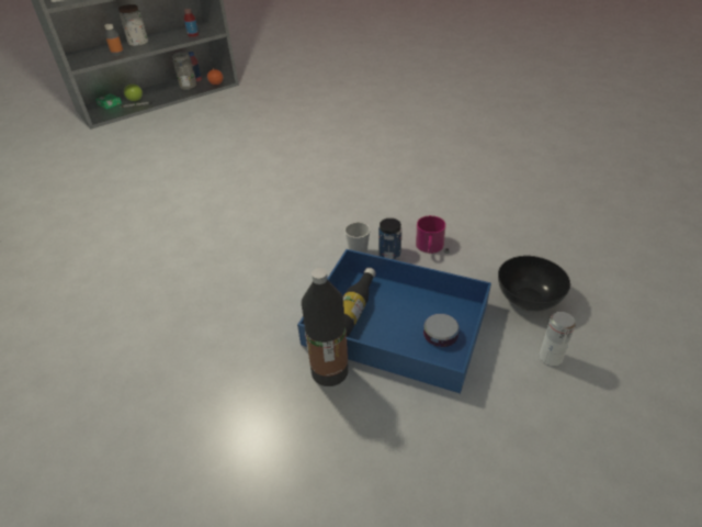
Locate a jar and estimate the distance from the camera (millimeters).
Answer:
(389,238), 1461 millimeters

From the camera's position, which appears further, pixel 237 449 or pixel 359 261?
pixel 359 261

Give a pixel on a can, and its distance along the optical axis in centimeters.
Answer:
[441, 331], 125.8 centimeters

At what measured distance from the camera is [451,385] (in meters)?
1.162

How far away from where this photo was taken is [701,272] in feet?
4.685

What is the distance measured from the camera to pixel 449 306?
4.479 ft

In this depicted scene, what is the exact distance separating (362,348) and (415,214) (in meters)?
0.622

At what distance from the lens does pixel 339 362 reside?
115.4cm

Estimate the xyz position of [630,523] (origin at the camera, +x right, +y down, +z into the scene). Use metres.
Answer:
(0.506, 0.470, 0.947)

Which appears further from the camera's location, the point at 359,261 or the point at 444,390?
the point at 359,261

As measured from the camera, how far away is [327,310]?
3.416ft

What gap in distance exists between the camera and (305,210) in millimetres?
1724

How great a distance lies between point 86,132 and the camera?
7.275ft

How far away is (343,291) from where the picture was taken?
1424 mm

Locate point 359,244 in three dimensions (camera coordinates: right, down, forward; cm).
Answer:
(2.3, -5.4, 147.2)

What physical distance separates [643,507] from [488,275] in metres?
0.663

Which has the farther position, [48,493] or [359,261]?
[359,261]

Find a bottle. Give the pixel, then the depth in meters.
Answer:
[357,300], 1.318 meters

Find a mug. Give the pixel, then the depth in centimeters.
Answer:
(430, 239), 147.6 centimeters

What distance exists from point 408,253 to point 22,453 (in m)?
1.058

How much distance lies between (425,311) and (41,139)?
1.813 m
